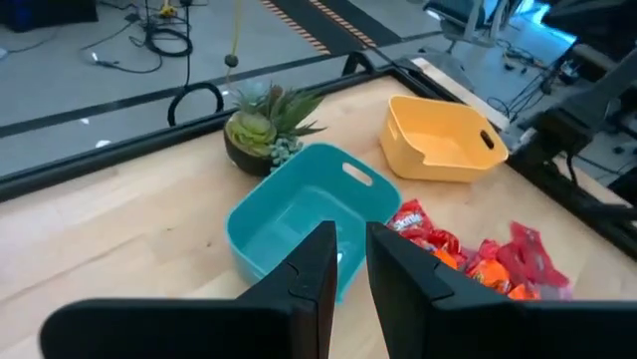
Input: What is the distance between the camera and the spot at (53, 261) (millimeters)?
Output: approx. 330 mm
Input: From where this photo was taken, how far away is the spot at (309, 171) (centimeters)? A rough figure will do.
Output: approx. 45 cm
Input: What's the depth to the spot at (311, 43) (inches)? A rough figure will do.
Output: approx. 106 in
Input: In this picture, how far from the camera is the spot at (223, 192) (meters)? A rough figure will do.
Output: approx. 0.44 m
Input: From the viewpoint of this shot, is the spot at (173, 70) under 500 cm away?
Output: yes
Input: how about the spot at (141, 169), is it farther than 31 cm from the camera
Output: yes
